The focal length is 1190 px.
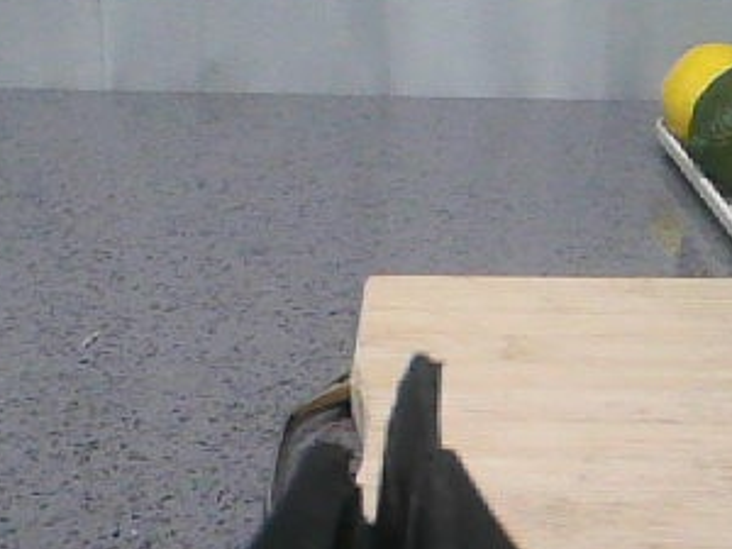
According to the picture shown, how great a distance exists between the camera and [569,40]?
76.0cm

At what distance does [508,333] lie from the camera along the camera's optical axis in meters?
0.38

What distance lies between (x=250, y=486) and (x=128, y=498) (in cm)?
3.2

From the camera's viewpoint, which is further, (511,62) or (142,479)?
(511,62)

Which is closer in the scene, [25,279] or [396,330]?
[396,330]

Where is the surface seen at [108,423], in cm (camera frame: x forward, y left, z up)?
(35.4, 7.5, -4.4)

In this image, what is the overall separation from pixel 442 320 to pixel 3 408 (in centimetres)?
13.8

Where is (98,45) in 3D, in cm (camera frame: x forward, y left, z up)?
(76.2, 16.9, 14.5)

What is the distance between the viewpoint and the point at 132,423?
13.93 inches

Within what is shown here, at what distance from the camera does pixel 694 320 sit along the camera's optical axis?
38.4 cm

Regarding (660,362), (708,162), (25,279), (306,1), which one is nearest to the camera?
(660,362)

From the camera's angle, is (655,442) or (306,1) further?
(306,1)

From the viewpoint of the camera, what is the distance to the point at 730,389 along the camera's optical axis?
0.34 m

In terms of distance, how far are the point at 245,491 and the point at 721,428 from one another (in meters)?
0.13

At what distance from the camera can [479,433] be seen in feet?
1.03

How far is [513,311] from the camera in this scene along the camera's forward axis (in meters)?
0.39

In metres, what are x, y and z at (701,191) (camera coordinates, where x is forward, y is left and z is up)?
(0.541, -0.153, 0.038)

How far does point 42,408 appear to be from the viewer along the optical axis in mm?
363

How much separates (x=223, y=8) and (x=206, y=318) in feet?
1.22

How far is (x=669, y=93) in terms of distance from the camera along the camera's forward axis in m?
0.61

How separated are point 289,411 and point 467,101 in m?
0.45

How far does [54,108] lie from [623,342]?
1.588ft

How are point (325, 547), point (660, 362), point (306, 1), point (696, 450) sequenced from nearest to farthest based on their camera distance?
1. point (325, 547)
2. point (696, 450)
3. point (660, 362)
4. point (306, 1)
